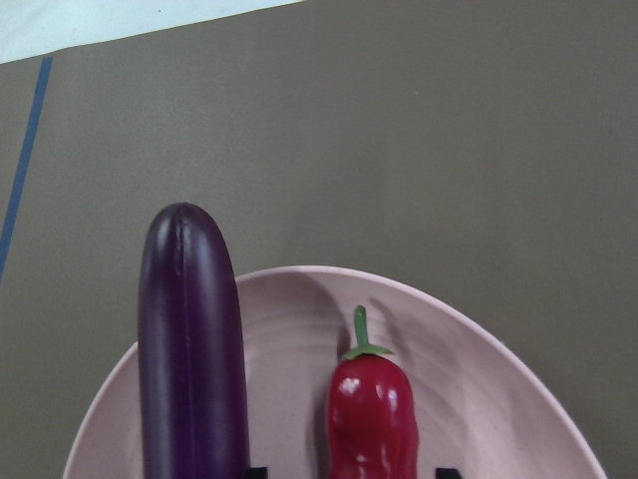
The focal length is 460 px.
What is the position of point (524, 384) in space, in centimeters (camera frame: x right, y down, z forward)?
(7.1, 4.9, 16.0)

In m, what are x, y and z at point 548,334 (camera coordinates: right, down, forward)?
(0.094, 0.038, 0.190)

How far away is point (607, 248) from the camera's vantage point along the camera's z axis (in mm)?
191

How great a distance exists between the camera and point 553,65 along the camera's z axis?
0.219 metres

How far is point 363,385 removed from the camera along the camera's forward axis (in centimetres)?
17.8

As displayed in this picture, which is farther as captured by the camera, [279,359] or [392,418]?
[279,359]

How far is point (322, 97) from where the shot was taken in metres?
0.257

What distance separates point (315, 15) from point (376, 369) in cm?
20.6

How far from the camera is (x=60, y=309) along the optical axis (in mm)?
279

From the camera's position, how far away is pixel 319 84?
259 millimetres

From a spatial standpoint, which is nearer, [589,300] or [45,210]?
[589,300]

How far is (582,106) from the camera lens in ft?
0.687

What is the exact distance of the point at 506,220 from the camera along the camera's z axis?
0.208 meters

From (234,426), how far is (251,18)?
0.781 ft

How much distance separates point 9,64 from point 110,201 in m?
0.174

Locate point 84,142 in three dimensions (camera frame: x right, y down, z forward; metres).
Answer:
(-0.157, -0.067, 0.310)

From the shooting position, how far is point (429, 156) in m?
0.227

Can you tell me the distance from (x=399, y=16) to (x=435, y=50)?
32mm

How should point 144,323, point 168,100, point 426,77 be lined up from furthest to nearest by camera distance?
point 168,100, point 426,77, point 144,323

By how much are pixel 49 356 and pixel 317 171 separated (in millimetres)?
192

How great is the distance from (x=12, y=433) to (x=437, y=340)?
0.251 metres

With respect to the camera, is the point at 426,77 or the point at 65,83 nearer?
the point at 426,77

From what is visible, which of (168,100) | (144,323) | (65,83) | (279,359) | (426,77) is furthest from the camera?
(65,83)
